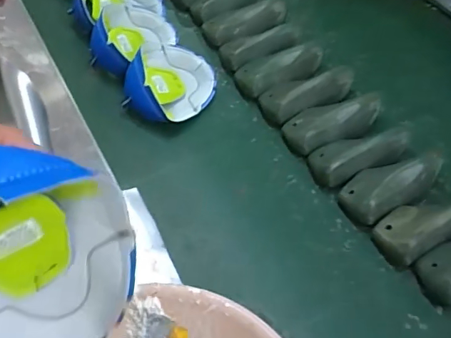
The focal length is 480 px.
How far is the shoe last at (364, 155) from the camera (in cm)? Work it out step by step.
Edges: (312, 175), (410, 132)
Real size ≈ 17.2 cm
Size in the image = √((410 - 312)² + (175 - 132)²) = 107 px
Depth = focal length · real size / size in the image = 480 · 17.2 / 107 = 77.2 cm
